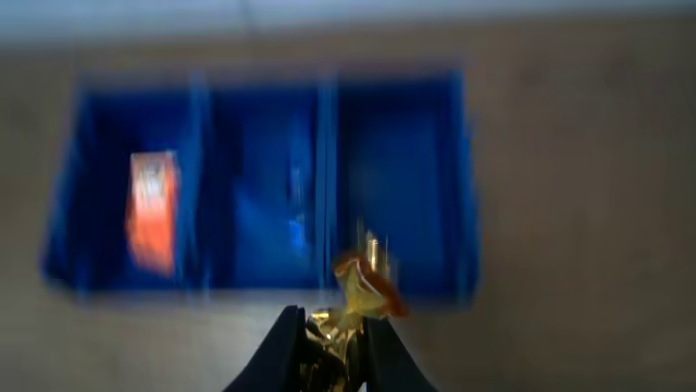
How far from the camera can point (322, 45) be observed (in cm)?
36.6

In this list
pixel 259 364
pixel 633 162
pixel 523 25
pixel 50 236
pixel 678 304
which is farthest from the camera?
pixel 523 25

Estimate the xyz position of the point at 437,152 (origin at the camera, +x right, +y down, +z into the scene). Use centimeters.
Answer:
(8.3, -4.2, 32.1)

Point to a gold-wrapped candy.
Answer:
(364,285)

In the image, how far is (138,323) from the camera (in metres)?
0.302

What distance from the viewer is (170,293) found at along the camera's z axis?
0.275 m

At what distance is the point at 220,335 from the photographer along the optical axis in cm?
29.5

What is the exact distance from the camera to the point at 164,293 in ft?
0.905

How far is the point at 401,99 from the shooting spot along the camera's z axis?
11.91 inches

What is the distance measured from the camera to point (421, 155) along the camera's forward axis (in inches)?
12.72

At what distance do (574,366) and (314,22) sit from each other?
15.42 inches

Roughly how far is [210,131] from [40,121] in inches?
9.21

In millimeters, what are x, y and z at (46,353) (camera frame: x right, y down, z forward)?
(-255, 131, 300)

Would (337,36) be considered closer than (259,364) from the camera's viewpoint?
No

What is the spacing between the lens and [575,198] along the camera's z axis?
30.7 centimetres

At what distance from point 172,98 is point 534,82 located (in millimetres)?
329

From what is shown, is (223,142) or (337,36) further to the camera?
(337,36)

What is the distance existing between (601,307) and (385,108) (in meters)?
0.240
